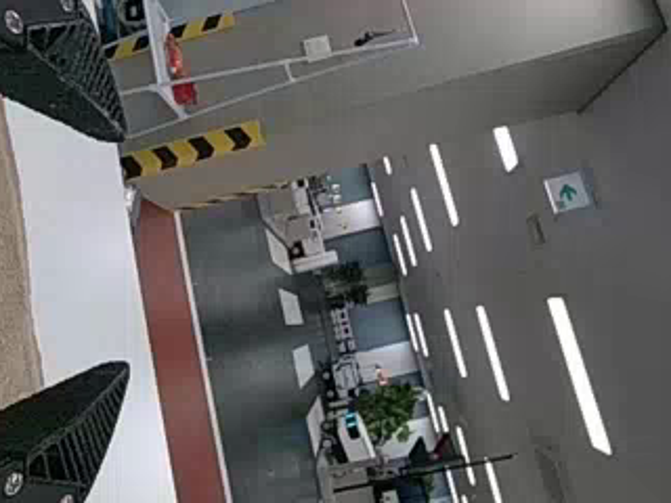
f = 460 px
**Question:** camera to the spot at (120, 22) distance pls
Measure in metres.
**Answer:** 2.32

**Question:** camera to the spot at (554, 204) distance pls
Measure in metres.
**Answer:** 2.97

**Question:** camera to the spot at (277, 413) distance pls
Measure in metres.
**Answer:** 4.82

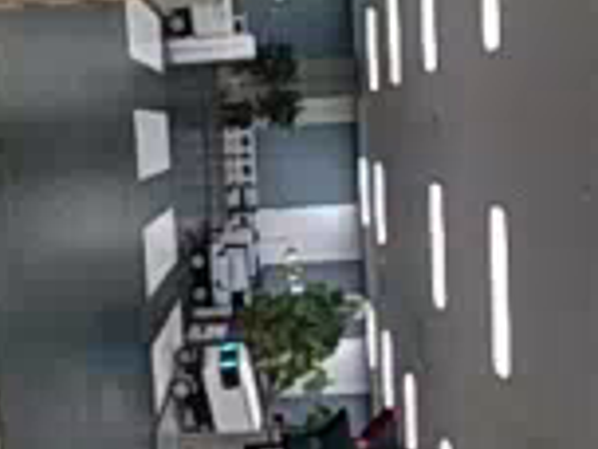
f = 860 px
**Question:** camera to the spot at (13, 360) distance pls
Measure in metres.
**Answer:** 3.35

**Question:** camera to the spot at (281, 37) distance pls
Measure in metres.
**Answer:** 11.01

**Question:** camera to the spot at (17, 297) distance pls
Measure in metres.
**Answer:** 3.43

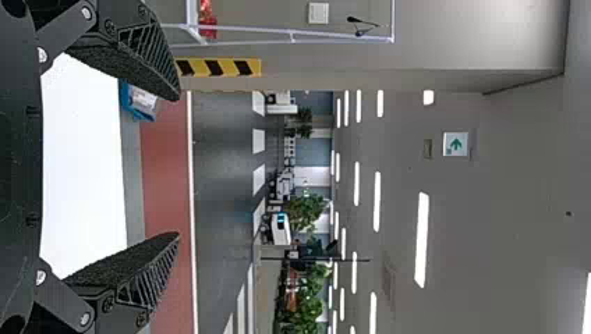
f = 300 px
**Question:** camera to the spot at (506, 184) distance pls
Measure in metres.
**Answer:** 2.38

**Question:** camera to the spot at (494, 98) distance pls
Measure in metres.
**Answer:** 2.54

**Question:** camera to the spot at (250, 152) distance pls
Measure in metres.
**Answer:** 6.27

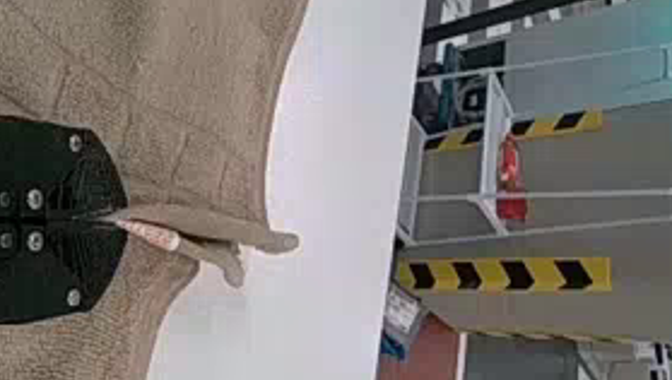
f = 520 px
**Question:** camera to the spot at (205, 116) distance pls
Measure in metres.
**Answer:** 0.25

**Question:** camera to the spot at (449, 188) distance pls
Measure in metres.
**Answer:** 2.27

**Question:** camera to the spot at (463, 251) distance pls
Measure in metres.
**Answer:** 2.09

